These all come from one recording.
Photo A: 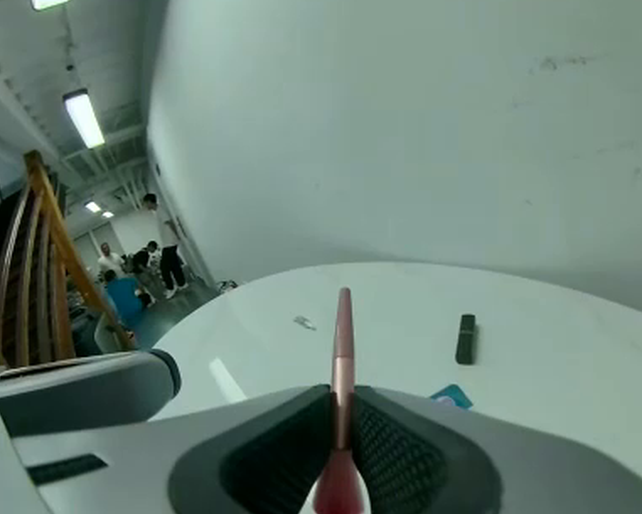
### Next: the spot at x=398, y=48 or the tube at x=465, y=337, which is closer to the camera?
The tube at x=465, y=337

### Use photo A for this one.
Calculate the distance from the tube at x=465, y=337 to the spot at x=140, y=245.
198.1 inches

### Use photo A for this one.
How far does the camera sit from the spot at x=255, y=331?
21.0 inches

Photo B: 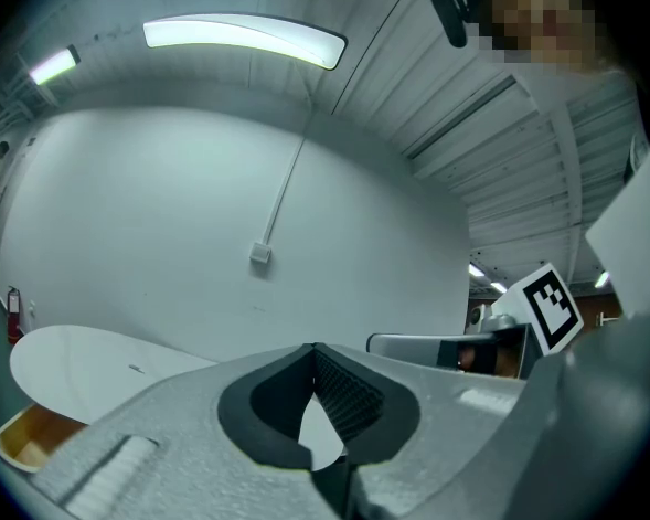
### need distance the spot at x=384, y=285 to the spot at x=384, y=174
34.3 inches

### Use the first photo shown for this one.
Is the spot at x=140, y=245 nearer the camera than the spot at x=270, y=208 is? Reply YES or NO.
NO

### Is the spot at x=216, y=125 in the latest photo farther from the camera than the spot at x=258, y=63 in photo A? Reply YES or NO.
YES

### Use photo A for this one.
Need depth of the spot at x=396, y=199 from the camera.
20.4 inches

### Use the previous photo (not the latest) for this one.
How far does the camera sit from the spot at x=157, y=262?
161.1 inches

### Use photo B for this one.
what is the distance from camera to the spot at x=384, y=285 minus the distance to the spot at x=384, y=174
-6.3 inches

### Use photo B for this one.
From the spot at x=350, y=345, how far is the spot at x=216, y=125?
64.6 inches

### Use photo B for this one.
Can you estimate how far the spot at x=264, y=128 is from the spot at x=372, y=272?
47.0 inches

